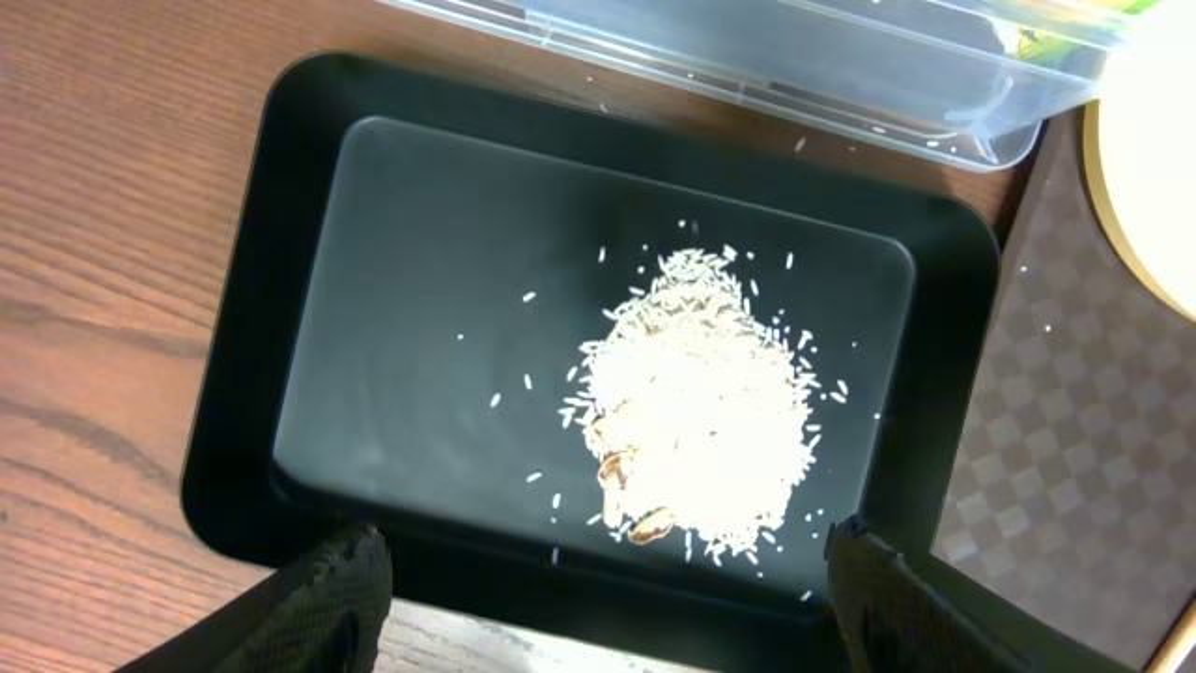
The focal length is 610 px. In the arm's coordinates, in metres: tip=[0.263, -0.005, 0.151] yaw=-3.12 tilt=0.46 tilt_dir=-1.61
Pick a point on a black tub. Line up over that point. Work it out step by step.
Black tub: at (445, 195)
Where the gripper would land: (589, 420)
Offset right in the image: about -0.061 m
Offset up in the image: about 0.093 m
Image right, in the arm's axes = (cos(yaw), sin(yaw)) = (cos(-3.12), sin(-3.12)) = (-1.000, -0.022)
Image up, in the arm's axes = (-sin(yaw), cos(yaw)) = (0.022, -1.000)
Move = offset right * image right + offset up * image up = -0.061 * (-1.000, -0.022) + 0.093 * (0.022, -1.000) = (0.063, -0.092) m
Goal = tip + move = (0.263, -0.005) + (0.063, -0.092) = (0.326, -0.097) m
Length of the move = sqrt(0.063^2 + (-0.092)^2) = 0.112 m
Lined up before moving (within 0.02 m)? 0.112 >= 0.02, so no
